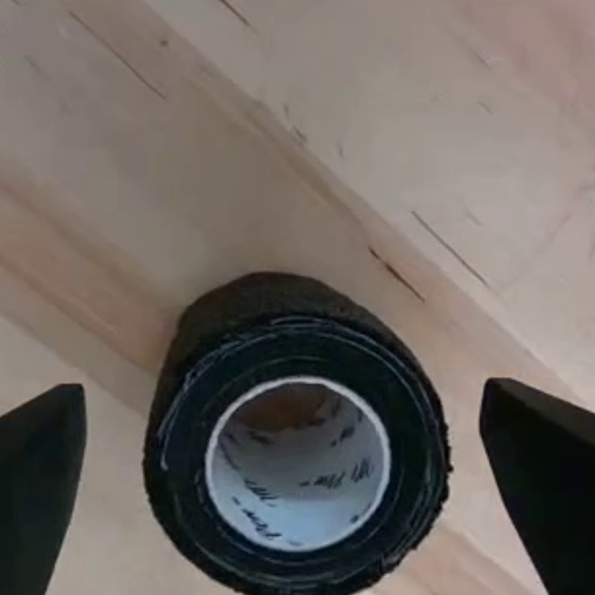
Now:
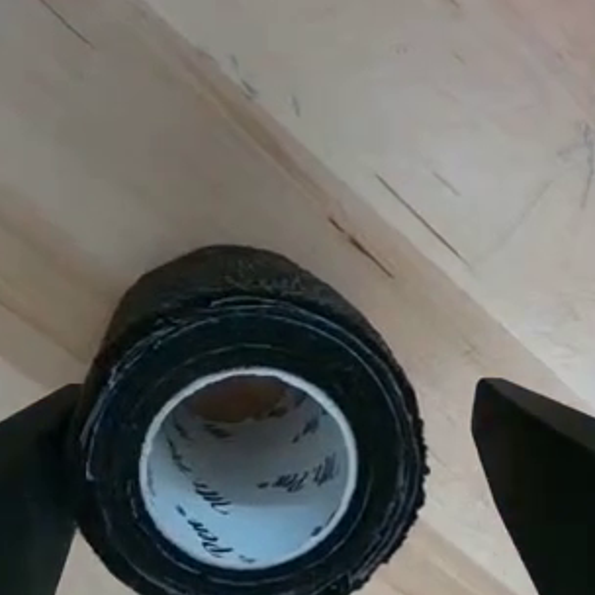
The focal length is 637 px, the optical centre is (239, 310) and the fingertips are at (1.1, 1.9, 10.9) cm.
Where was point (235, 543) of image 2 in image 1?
[283, 529]
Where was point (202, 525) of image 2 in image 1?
[254, 514]
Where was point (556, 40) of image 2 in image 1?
[573, 92]
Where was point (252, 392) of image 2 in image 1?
[299, 401]
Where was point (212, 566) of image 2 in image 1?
[264, 548]
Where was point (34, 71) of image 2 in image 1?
[112, 119]
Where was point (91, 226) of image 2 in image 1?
[155, 252]
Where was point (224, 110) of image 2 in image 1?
[277, 154]
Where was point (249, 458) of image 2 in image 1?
[291, 462]
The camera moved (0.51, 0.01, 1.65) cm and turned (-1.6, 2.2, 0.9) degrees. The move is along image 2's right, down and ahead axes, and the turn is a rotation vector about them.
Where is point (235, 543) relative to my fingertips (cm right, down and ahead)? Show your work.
Match in image 1: (283, 529)
Lens distortion: small
Without the rotation = (283, 529) rotated by (1.6, -2.2, -0.9) degrees = (261, 508)
Shift in y = 508 - 543 = -35 px
Pixels from centre = 508 - 310 = 198 px
Depth = (focal length · move down - pixels from centre · move ahead) / shift = (637 · 0.01 - 198 · 1.65) / (-35) = (6.37 - 326.7) / (-35) = -320.33 / (-35) = 9.2 cm
Right of the camera = (x - centre x) · depth / focal length = (235 - 239) · 9.2 / 637 = -0.1 cm
Down from the camera = (y - centre y) · depth / focal length = (543 - 310) · 9.2 / 637 = 3.4 cm
Offset = (right, down, depth) - fingertips = (-0.1, 3.4, 9.2) - (1.1, 1.9, 10.9) = (-1.2, 1.5, -1.7) cm
Between the fingers? yes
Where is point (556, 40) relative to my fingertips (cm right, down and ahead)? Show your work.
Match in image 1: (573, 92)
Lens distortion: small
Without the rotation = (573, 92) rotated by (1.6, -2.2, -0.9) degrees = (542, 71)
Shift in y = 71 - 40 = 31 px
Pixels from centre = 71 - 310 = -239 px
Depth = (focal length · move down - pixels from centre · move ahead) / shift = (637 · 0.01 - (-239) · 1.65) / 31 = (6.37 - (-394.35)) / 31 = 400.72 / 31 = 12.9 cm
Right of the camera = (x - centre x) · depth / focal length = (556 - 239) · 12.9 / 637 = 6.4 cm
Down from the camera = (y - centre y) · depth / focal length = (40 - 310) · 12.9 / 637 = -5.5 cm
Offset = (right, down, depth) - fingertips = (6.4, -5.5, 12.9) - (1.1, 1.9, 10.9) = (5.3, -7.4, 2.0) cm
Between the fingers? no
